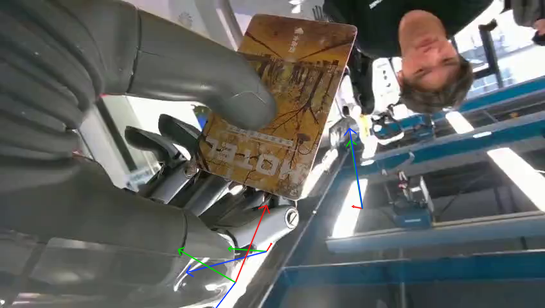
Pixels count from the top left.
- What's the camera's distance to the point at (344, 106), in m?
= 1.9
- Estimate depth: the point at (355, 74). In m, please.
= 1.9
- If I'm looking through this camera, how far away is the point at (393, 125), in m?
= 2.1
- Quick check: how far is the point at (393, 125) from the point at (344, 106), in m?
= 0.4
